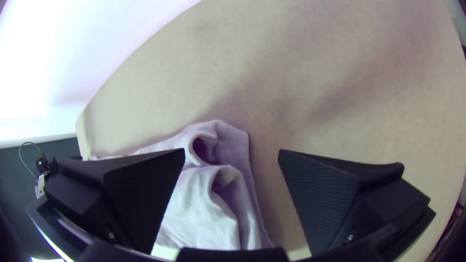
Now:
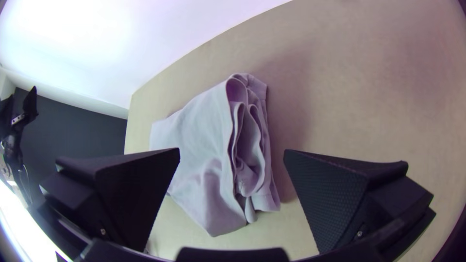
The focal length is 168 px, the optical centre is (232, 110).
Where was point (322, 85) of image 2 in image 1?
hidden
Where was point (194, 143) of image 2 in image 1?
hidden
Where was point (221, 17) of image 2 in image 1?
[102, 64]
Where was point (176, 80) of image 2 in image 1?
[95, 121]
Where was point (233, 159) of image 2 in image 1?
hidden
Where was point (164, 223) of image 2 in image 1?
hidden
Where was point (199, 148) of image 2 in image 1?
hidden
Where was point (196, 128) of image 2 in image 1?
hidden
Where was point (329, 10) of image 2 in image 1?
[179, 52]
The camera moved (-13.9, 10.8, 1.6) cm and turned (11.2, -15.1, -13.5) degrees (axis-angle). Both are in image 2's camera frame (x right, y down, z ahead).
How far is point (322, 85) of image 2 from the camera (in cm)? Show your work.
In image 1: hidden, so can't triangulate
Estimated depth ≈ 17.5 cm
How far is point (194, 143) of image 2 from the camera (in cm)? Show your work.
In image 1: hidden, so can't triangulate
Estimated depth ≈ 21.2 cm
